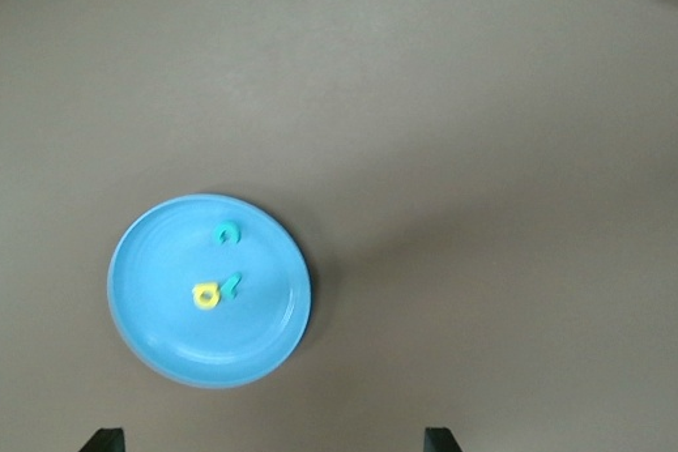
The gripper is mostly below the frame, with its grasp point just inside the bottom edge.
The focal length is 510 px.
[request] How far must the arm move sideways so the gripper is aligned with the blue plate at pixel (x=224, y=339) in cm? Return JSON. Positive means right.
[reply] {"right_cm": -7.7}
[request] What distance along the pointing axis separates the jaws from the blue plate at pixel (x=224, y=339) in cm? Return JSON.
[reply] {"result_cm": 35.2}
